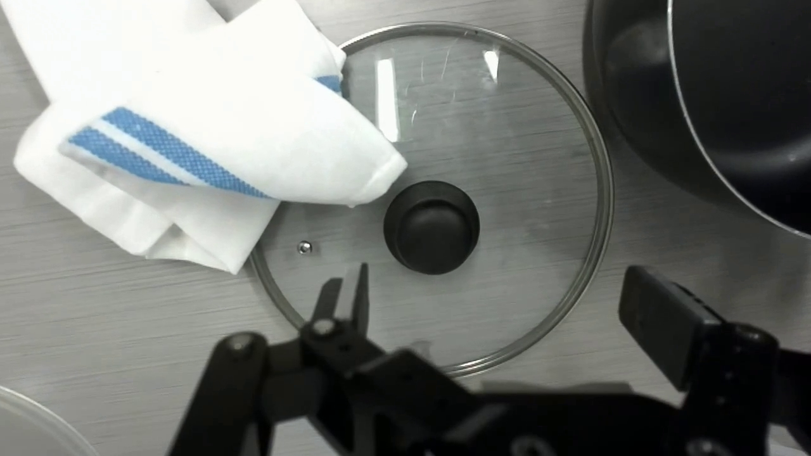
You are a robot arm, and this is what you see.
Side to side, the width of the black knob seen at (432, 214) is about 5.5 cm.
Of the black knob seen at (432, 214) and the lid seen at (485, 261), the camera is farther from the lid.
